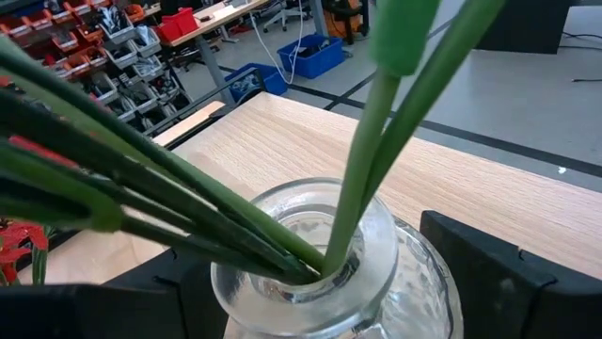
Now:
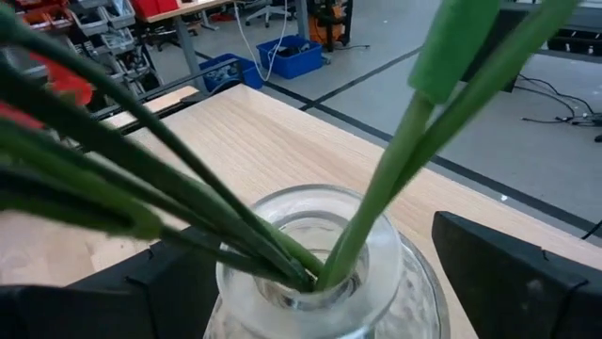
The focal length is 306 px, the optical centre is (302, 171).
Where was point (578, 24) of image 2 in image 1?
out of view
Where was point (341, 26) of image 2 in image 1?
[359, 17]
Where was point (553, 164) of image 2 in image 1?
out of view
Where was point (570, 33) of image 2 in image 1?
out of view
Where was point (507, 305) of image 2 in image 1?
on the gripper
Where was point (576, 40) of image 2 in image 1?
out of view
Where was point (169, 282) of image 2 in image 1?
on the gripper
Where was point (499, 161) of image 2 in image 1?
[550, 131]
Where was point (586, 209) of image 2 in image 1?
out of view
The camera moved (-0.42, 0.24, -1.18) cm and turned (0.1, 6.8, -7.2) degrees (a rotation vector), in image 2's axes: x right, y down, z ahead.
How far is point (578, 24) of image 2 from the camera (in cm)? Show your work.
In image 1: out of view, so can't triangulate
Depth ≈ 180.2 cm
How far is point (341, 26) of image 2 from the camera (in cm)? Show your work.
In image 1: (359, 17)
Lens distortion: small
Corrected for the turn = (359, 17) rotated by (-0.1, -6.8, 7.2) degrees = (340, 26)
Parallax in x = 340 − 341 = -1 px, too small to triangulate
Depth ≈ 309.3 cm
